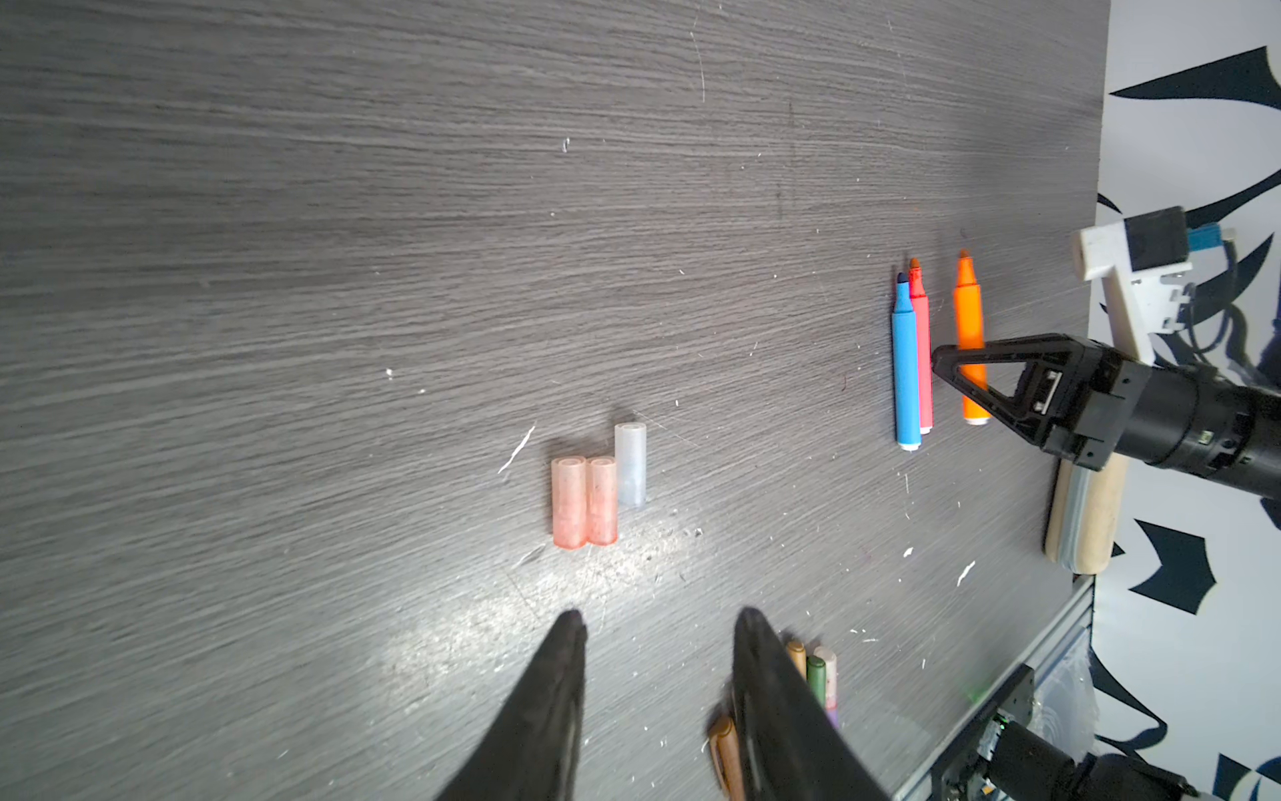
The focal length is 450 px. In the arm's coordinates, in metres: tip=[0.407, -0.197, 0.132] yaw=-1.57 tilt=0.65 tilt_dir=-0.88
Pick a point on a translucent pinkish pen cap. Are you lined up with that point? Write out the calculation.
Translucent pinkish pen cap: at (571, 465)
Going straight down, the gripper lands at: (512, 491)
Offset right in the image ≈ 0.022 m
Offset up in the image ≈ 0.011 m
Image right, in the arm's axes = (cos(yaw), sin(yaw)) = (cos(-1.57), sin(-1.57)) = (0.001, -1.000)
Image up, in the arm's axes = (-sin(yaw), cos(yaw)) = (1.000, 0.001)
Move = offset right * image right + offset up * image up = 0.022 * (0.001, -1.000) + 0.011 * (1.000, 0.001) = (0.011, -0.022) m
Target = tip + move = (0.407, -0.197) + (0.011, -0.022) = (0.418, -0.219) m
Length of the move = sqrt(0.011^2 + (-0.022)^2) = 0.025 m
Lined up (within 0.02 m)? 0.025 >= 0.02, so no
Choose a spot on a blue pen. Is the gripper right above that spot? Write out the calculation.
Blue pen: at (905, 318)
Going straight down, the gripper lands at: (512, 491)
Offset right in the image ≈ 0.268 m
Offset up in the image ≈ 0.077 m
Image right, in the arm's axes = (cos(yaw), sin(yaw)) = (cos(-1.57), sin(-1.57)) = (0.001, -1.000)
Image up, in the arm's axes = (-sin(yaw), cos(yaw)) = (1.000, 0.001)
Move = offset right * image right + offset up * image up = 0.268 * (0.001, -1.000) + 0.077 * (1.000, 0.001) = (0.077, -0.268) m
Target = tip + move = (0.407, -0.197) + (0.077, -0.268) = (0.484, -0.465) m
Length of the move = sqrt(0.077^2 + (-0.268)^2) = 0.279 m
Lined up (within 0.02 m)? 0.279 >= 0.02, so no
